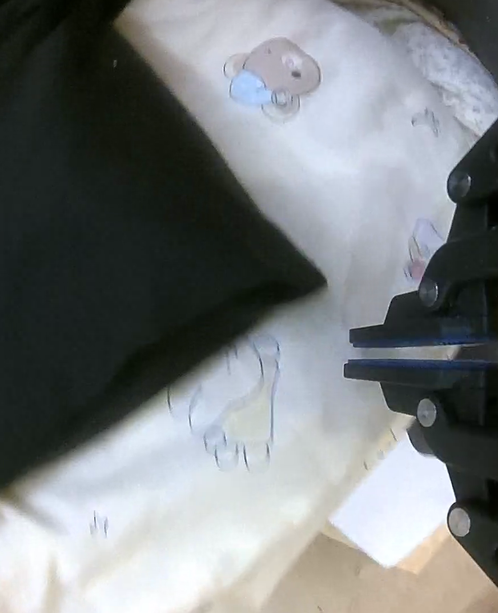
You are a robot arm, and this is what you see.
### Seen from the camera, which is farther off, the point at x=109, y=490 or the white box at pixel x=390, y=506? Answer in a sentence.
The white box at pixel x=390, y=506 is the more distant one.

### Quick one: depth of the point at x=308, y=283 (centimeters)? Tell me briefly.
About 13.5 cm.

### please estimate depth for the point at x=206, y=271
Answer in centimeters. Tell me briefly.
Close to 12.3 cm.

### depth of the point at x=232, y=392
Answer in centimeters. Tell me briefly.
About 12.9 cm.

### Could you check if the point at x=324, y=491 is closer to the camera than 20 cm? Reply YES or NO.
YES

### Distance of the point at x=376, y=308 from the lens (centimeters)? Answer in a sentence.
The point at x=376, y=308 sits about 13.8 cm away.

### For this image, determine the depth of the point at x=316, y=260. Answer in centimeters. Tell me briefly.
Approximately 14.0 cm.

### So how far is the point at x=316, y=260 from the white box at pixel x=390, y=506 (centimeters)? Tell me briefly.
Roughly 49.2 cm in a straight line.

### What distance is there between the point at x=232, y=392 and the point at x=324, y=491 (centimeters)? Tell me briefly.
5.8 cm or so.

